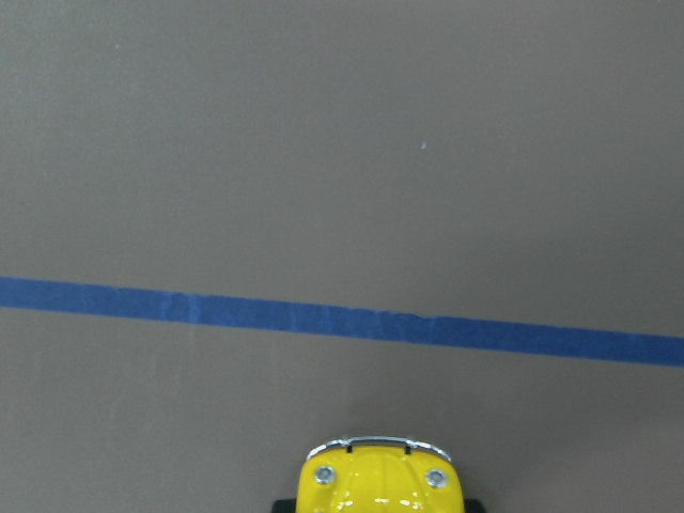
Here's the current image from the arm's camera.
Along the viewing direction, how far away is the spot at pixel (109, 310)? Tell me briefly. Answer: That's 17.0cm.
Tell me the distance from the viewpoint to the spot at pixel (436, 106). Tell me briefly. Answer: The camera is 18.1cm from the spot at pixel (436, 106).
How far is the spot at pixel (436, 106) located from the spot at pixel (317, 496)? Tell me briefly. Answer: approx 13.5cm
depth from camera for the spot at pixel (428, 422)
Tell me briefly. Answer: The spot at pixel (428, 422) sits about 16.6cm away.
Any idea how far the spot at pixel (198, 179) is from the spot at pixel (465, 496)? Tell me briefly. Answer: They're about 14.1cm apart.
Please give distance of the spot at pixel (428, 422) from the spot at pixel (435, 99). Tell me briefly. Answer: That's roughly 11.4cm.
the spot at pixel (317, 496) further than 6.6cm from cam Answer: Yes
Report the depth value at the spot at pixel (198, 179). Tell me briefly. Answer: 17.6cm or so.
